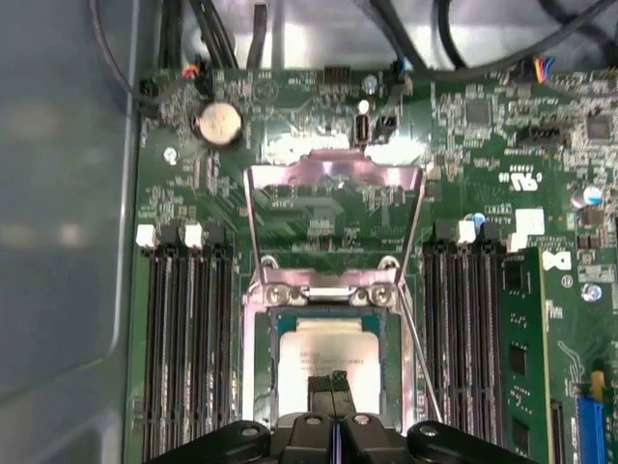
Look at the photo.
If I'm looking through this camera, how far away is the coin battery at (219, 122) (mm)?

About 178 millimeters

What distance separates the spot at (52, 245) from the camera (mm)?

About 126 millimeters

Work out how far the cpu cover at (333, 167) is from the camera's viewpoint. [mm]

About 125 millimeters

So which is further, the spot at (481, 340) or the spot at (43, 361)?

The spot at (481, 340)

Does the gap between the lens and the spot at (28, 339) exceed 220 millimeters? True or false?

False

Looking at this photo, what's the depth of the spot at (250, 84) (mm)?

About 186 millimeters

what is distance of the spot at (22, 133) to the camera
[mm]

About 113 millimeters

Give the depth of the spot at (410, 36) relative to the camera. [mm]

About 203 millimeters

